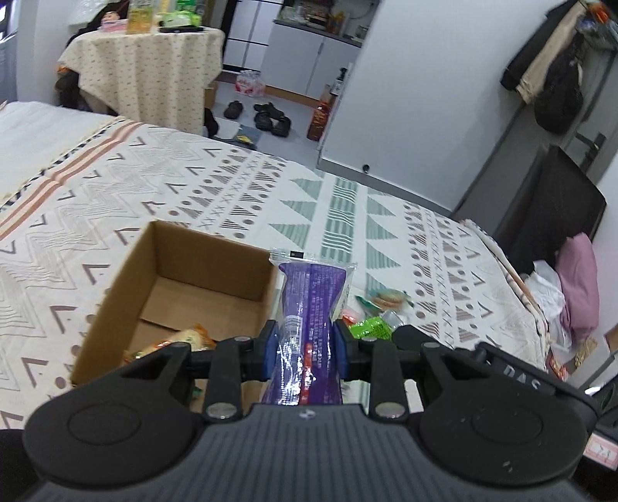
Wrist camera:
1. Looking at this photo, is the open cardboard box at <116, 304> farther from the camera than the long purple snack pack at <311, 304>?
Yes.
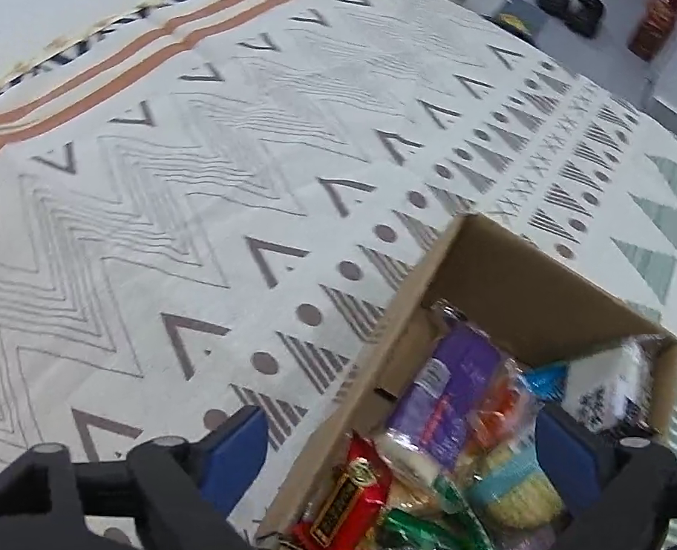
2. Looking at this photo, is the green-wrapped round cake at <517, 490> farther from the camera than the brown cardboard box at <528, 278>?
No.
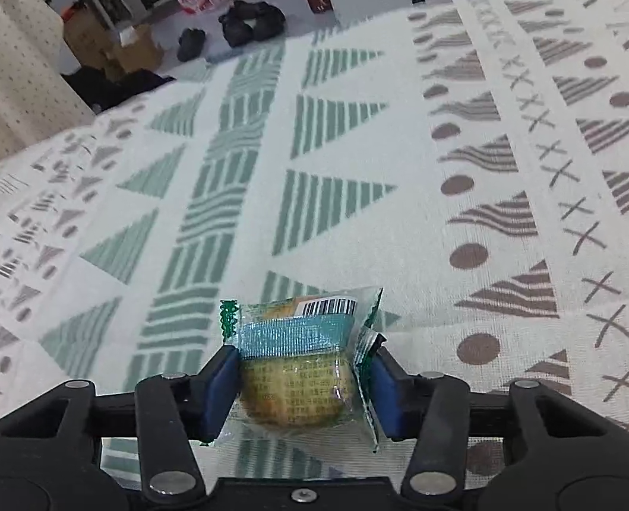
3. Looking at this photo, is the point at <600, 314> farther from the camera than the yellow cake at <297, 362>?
Yes.
